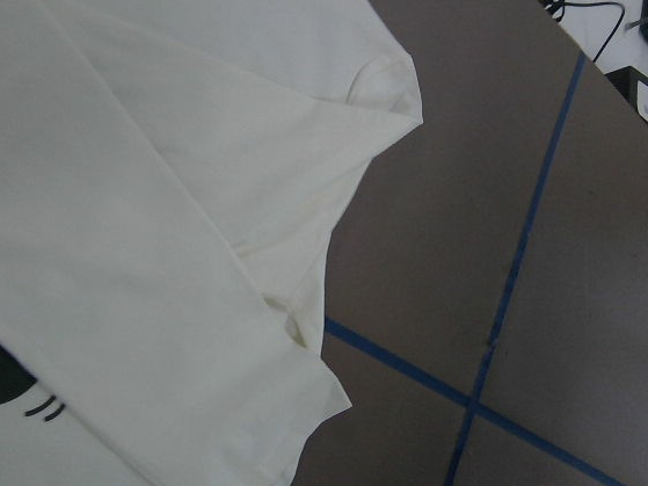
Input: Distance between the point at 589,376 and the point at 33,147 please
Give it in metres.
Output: About 0.527m
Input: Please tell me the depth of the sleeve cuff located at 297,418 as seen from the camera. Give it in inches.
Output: About 14.3in
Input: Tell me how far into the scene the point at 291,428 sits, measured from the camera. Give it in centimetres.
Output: About 36.1cm
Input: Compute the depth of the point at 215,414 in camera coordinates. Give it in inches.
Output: About 13.2in
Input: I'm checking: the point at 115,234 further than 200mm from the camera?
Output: Yes
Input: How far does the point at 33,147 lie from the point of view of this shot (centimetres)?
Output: About 29.5cm
